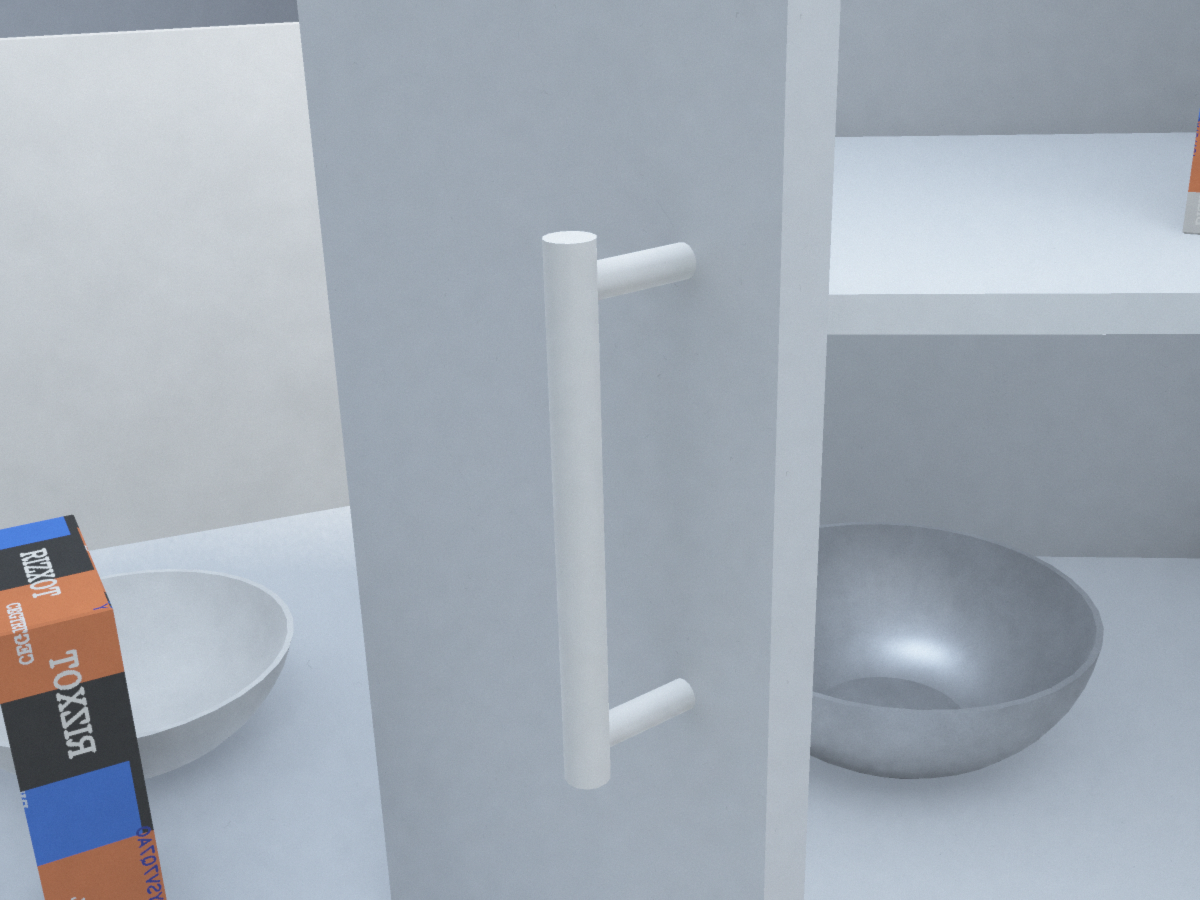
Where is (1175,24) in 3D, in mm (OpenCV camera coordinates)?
(290, -214, 676)

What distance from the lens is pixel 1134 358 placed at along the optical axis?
743mm

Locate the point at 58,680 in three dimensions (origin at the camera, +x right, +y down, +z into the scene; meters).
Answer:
(-0.182, 0.077, 0.451)

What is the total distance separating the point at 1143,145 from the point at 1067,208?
0.159 m

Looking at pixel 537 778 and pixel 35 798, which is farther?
pixel 35 798

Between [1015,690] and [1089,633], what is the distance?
52 millimetres

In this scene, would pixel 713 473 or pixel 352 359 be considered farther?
pixel 352 359

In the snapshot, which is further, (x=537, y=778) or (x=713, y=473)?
(x=537, y=778)

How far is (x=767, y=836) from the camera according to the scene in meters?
0.316

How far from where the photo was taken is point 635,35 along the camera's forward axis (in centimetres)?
28.1

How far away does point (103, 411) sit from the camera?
107.3cm

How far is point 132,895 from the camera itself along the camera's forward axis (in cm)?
49.1

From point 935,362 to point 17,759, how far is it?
0.511 metres

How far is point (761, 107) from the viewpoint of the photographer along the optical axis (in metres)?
0.257

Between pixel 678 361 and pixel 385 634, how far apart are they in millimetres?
208

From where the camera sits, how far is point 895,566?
2.272ft

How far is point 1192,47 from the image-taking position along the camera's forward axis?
0.680 metres

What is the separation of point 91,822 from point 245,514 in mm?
688

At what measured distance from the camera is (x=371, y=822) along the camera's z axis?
1.967 feet

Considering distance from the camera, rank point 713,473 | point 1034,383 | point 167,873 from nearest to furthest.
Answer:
1. point 713,473
2. point 167,873
3. point 1034,383

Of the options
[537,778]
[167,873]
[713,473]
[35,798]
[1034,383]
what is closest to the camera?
[713,473]

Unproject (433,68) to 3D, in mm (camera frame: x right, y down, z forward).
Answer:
(-43, -99, 347)

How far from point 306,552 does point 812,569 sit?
603mm
